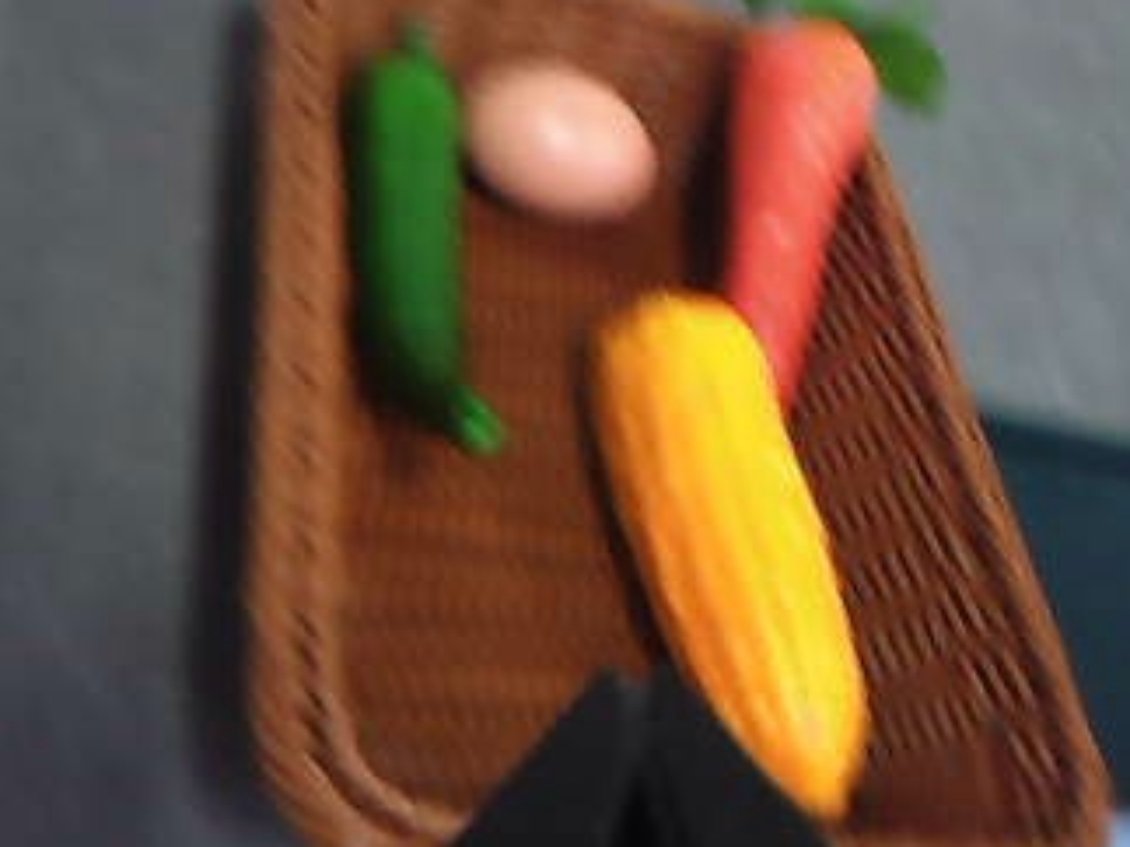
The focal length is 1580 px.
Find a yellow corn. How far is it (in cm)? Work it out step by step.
Position in the image: (708, 484)
Edge pixels: (645, 295), (820, 812)
Span in pixels = √((820 − 645)² + (812 − 295)²) = 546 px
Actual span ≈ 13.9 cm
Depth = focal length × actual span ÷ span in pixels = 1580 × 13.9 ÷ 546 = 40.2 cm
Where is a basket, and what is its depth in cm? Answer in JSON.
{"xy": [439, 593], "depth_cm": 38.6}
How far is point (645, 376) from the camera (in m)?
0.405
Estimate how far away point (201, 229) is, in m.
0.436
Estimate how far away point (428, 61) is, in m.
0.457
